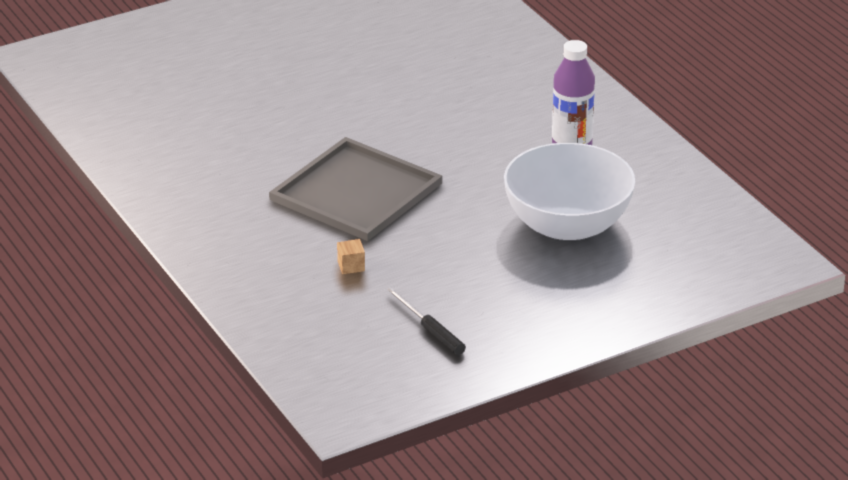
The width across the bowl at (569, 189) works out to seventeen centimetres.
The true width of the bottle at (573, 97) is five centimetres.
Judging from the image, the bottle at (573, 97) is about fourteen centimetres long.
